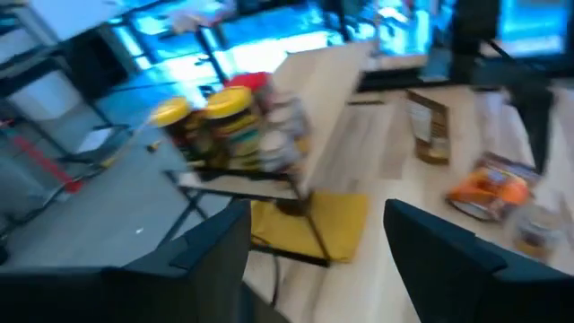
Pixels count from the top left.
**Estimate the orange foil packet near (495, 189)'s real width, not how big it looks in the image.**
~7.5 centimetres

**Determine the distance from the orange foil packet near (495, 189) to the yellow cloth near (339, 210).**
~21.7 centimetres

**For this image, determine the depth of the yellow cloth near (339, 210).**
~46.2 centimetres

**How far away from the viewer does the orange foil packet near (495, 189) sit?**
~39.2 centimetres

